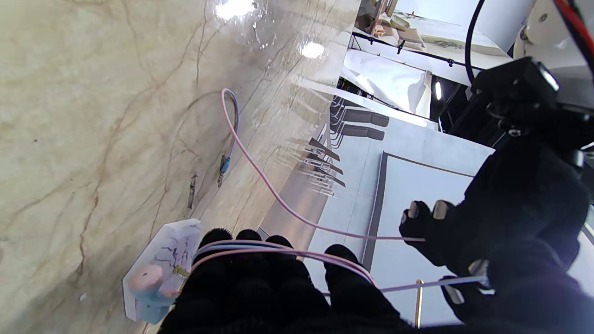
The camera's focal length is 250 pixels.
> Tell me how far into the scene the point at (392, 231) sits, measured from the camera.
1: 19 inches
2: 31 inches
2: 31 inches
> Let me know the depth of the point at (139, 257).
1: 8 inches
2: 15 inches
1: 8 inches
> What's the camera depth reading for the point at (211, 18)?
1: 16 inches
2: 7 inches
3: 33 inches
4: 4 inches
2: 7 inches
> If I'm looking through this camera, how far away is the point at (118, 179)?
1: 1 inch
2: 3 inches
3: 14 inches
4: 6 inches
4: 6 inches
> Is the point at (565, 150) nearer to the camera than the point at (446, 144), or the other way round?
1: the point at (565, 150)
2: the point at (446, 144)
1: the point at (565, 150)
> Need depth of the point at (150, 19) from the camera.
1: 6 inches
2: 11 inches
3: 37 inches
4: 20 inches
1: 6 inches
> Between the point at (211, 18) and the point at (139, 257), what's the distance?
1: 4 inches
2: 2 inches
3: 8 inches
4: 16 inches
3: 8 inches
